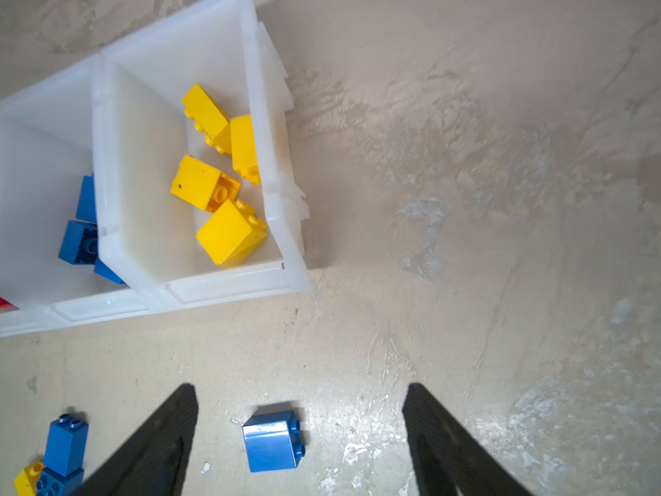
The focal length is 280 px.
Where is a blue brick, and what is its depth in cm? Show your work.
Location: (80, 238)
Endpoints: (75, 264), (85, 222)
Size in the image = √((85 − 75)² + (264 − 222)²) = 43 px
True size ≈ 3.4 cm
Depth = focal length × true size / size in the image = 280 × 3.4 / 43 = 22.1 cm
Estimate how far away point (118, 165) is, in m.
0.188
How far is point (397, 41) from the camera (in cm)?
21.8
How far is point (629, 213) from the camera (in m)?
0.170
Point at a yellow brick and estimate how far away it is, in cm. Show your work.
Location: (202, 187)
Endpoints: (195, 206), (214, 168)
Size in the image = √((214 − 195)² + (206 − 168)²) = 42 px
True size ≈ 3.1 cm
Depth = focal length × true size / size in the image = 280 × 3.1 / 42 = 20.7 cm
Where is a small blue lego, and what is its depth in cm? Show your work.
Location: (273, 445)
Endpoints: (245, 445), (299, 438)
Size in the image = √((299 − 245)² + (445 − 438)²) = 54 px
True size ≈ 4.1 cm
Depth = focal length × true size / size in the image = 280 × 4.1 / 54 = 21.3 cm
